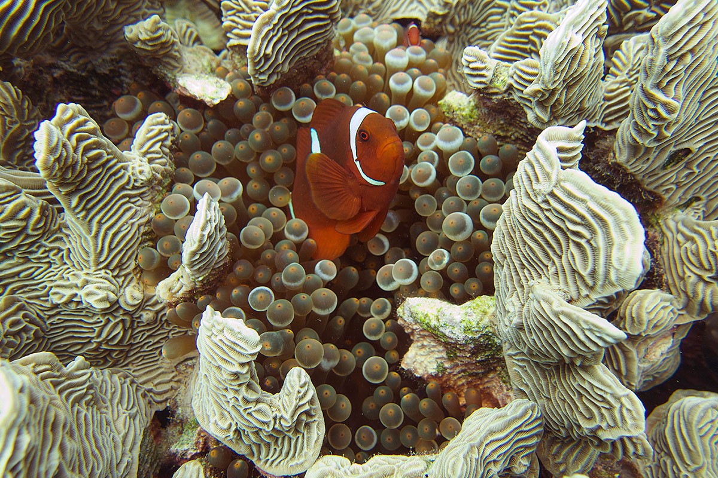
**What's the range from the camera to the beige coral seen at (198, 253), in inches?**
Roughly 9 in.

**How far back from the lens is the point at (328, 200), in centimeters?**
Roughly 28 cm.

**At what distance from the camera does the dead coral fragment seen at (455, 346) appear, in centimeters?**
Roughly 25 cm.

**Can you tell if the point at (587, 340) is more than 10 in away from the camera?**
Nope.

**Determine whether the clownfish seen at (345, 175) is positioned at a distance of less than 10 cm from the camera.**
Nope.

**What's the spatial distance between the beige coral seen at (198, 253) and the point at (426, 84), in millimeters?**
Roughly 180 mm.

